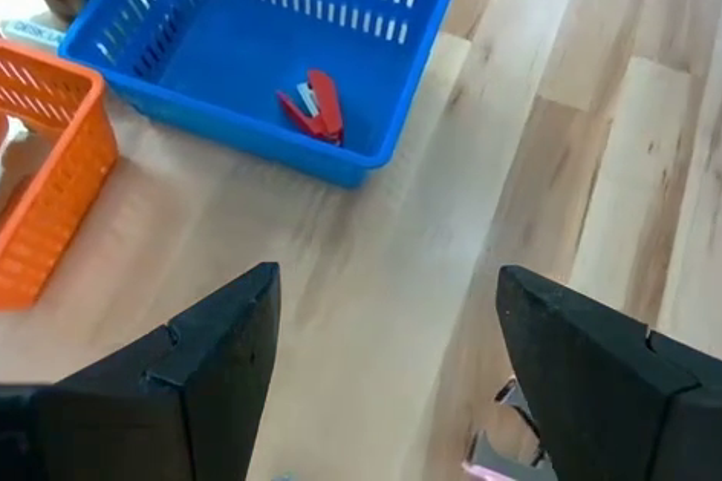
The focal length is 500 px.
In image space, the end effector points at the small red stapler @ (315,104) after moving up.
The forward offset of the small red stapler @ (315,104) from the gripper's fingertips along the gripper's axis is 7 inches.
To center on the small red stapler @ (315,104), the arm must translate left.
